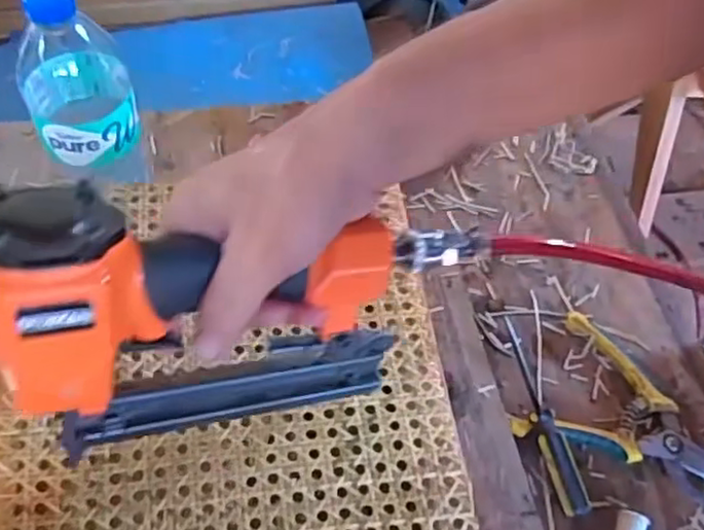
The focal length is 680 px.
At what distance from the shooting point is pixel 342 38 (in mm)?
1887

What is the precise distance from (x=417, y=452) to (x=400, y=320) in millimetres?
100

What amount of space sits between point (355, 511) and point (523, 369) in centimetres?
26.2

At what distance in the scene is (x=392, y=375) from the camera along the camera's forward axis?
480mm

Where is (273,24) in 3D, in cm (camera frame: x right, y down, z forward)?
(-21.1, -64.7, 185.9)

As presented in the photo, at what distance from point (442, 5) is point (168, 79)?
854 millimetres

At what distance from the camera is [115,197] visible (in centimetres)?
52.9

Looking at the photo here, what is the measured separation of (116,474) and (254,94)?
5.117 feet

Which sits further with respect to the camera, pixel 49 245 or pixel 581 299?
pixel 581 299

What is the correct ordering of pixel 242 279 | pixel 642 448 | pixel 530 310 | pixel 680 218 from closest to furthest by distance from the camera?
pixel 242 279 → pixel 642 448 → pixel 530 310 → pixel 680 218

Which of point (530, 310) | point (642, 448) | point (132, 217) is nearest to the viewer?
point (132, 217)

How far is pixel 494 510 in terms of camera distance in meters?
0.476

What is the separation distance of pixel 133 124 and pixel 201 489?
0.280 m

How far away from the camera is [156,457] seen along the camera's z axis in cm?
43.3

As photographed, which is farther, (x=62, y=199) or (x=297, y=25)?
(x=297, y=25)

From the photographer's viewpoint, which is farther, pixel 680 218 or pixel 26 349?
pixel 680 218

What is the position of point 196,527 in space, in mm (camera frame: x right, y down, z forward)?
(-95, 161, 413)

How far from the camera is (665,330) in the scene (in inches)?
25.96

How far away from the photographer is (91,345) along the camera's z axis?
306 millimetres

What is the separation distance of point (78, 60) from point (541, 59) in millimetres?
368

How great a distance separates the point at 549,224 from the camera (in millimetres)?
733

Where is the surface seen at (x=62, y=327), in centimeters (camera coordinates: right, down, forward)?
(-12.5, 2.7, 29.1)

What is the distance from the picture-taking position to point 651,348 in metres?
0.648
